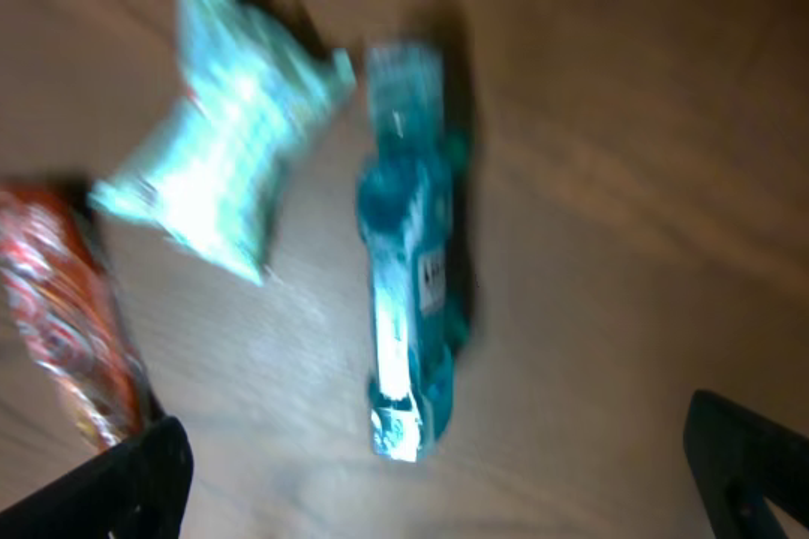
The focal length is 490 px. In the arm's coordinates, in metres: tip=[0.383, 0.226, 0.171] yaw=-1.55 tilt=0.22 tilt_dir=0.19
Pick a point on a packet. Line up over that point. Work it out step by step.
Packet: at (45, 240)
Going straight down, the gripper lands at: (434, 294)
Offset right in the picture ≈ -0.200 m
Offset up in the picture ≈ 0.016 m
Picture right, in the arm's axes = (cos(yaw), sin(yaw)) = (cos(-1.55), sin(-1.55)) = (0.021, -1.000)
Picture up, in the arm's axes = (-sin(yaw), cos(yaw)) = (1.000, 0.021)
Move = offset right * picture right + offset up * picture up = -0.200 * (0.021, -1.000) + 0.016 * (1.000, 0.021) = (0.012, 0.200) m
Goal = tip + move = (0.383, 0.226) + (0.012, 0.200) = (0.395, 0.426) m
Distance to move = sqrt(0.012^2 + 0.200^2) = 0.200 m
Lined up already (within 0.02 m)? 0.200 >= 0.02, so no
